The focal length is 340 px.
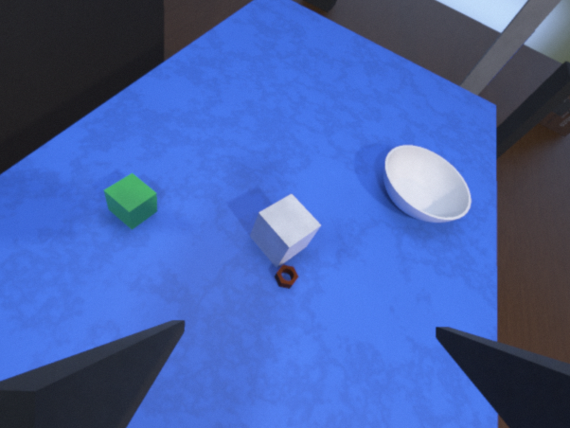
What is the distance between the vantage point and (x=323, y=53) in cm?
59.8

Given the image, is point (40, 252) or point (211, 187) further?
point (211, 187)

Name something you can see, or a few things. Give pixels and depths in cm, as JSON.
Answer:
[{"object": "bowl", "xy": [425, 185], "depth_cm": 46.2}, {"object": "block", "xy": [283, 229], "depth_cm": 30.9}, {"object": "nut", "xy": [288, 271], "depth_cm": 33.0}]

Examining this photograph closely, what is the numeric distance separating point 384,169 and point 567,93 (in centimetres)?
183.2

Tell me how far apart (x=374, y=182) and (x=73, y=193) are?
1.131 ft

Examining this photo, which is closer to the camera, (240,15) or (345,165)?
(345,165)

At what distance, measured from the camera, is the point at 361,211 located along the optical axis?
41.0cm

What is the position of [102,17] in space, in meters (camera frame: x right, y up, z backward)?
(-0.358, 0.386, -0.656)

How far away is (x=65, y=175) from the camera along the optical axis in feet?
1.07

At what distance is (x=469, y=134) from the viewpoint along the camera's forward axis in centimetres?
58.1

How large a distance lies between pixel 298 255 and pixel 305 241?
0.02 meters

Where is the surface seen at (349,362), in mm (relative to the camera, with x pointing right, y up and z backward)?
(58, -133, -303)

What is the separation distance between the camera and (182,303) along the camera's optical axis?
11.42 inches

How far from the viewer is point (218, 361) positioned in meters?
0.27

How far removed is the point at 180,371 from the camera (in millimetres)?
261

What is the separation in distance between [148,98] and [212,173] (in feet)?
0.45

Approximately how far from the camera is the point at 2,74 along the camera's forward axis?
528 mm

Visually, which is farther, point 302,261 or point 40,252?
point 302,261
